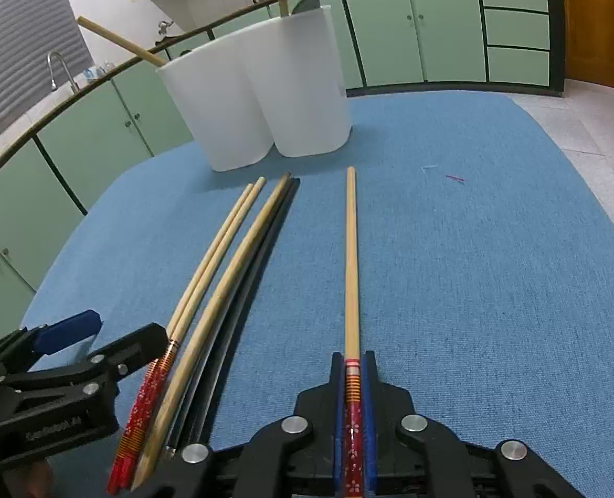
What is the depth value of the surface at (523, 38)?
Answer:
Estimated at 114.6 cm.
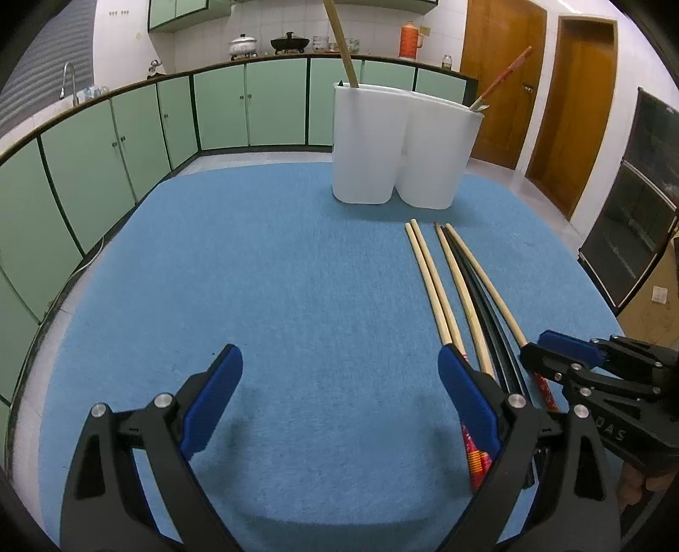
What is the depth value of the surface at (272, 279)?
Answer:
Estimated at 18.8 cm.
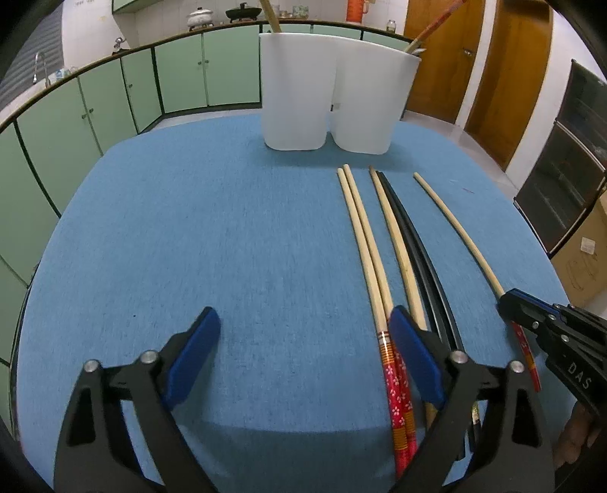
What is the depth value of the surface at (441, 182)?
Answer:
Estimated at 21.5 cm.
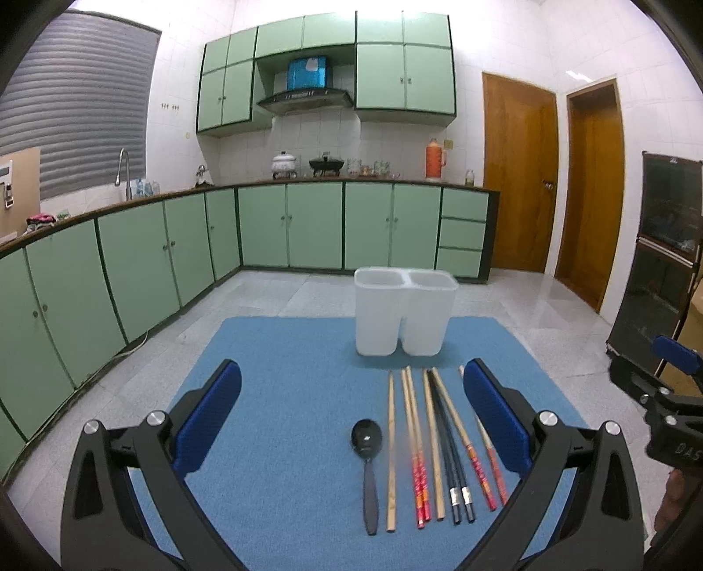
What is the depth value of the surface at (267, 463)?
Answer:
Estimated at 23.0 cm.
